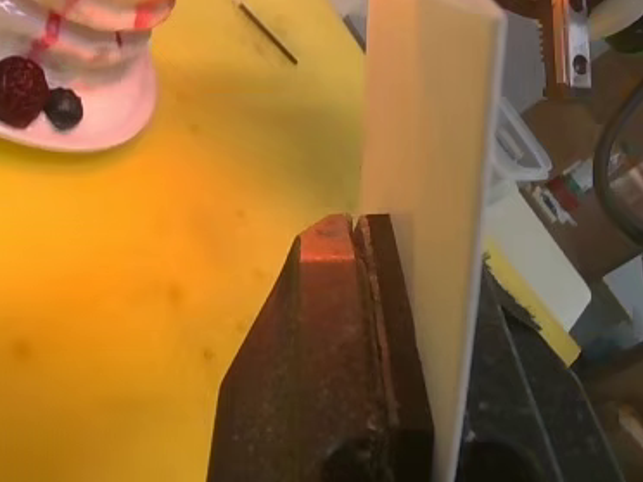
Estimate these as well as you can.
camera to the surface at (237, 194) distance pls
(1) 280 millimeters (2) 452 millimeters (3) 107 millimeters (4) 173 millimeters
1
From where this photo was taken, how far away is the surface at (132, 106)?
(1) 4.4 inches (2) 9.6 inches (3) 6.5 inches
2
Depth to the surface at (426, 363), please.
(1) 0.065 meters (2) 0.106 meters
1
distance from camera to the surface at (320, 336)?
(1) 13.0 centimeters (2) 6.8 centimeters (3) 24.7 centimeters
2
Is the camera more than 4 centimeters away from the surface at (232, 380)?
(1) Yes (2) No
1
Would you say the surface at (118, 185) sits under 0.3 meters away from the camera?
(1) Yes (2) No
1
